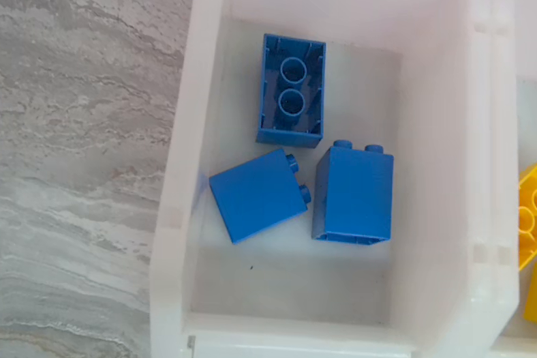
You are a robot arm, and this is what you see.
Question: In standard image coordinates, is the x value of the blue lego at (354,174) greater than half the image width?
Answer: Yes.

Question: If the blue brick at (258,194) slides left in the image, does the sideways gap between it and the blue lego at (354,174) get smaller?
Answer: No.

